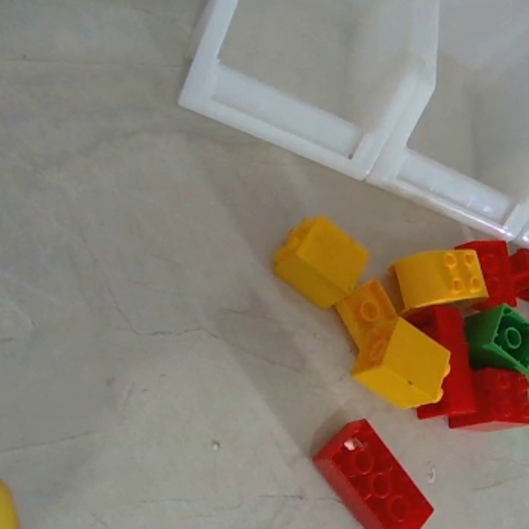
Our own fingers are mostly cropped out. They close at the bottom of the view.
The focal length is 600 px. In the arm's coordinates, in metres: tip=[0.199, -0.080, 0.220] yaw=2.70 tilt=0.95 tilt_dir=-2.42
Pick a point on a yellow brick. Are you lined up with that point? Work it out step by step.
Yellow brick: at (322, 261)
Going straight down, the gripper lands at: (81, 523)
Offset right in the picture ≈ 0.104 m
Offset up in the picture ≈ 0.134 m
Picture right, in the arm's axes = (cos(yaw), sin(yaw)) = (cos(2.70), sin(2.70)) = (-0.904, 0.427)
Picture up, in the arm's axes = (-sin(yaw), cos(yaw)) = (-0.427, -0.904)
Move = offset right × picture right + offset up × picture up = 0.104 × (-0.904, 0.427) + 0.134 × (-0.427, -0.904) = (-0.151, -0.077) m
Target = tip + move = (0.199, -0.080) + (-0.151, -0.077) = (0.048, -0.157) m
Length of the move = √((-0.151)² + (-0.077)²) = 0.169 m
Lined up (within 0.02 m)? 0.169 ≥ 0.02, so no
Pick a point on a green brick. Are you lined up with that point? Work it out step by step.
Green brick: at (500, 337)
Going straight down, the gripper lands at: (81, 523)
Offset right in the picture ≈ 0.226 m
Offset up in the picture ≈ 0.106 m
Picture right, in the arm's axes = (cos(yaw), sin(yaw)) = (cos(2.70), sin(2.70)) = (-0.904, 0.427)
Picture up, in the arm's axes = (-sin(yaw), cos(yaw)) = (-0.427, -0.904)
Move = offset right × picture right + offset up × picture up = 0.226 × (-0.904, 0.427) + 0.106 × (-0.427, -0.904) = (-0.250, 0.001) m
Target = tip + move = (0.199, -0.080) + (-0.250, 0.001) = (-0.051, -0.079) m
Length of the move = √((-0.250)² + 0.001²) = 0.250 m
Lined up (within 0.02 m)? 0.250 ≥ 0.02, so no
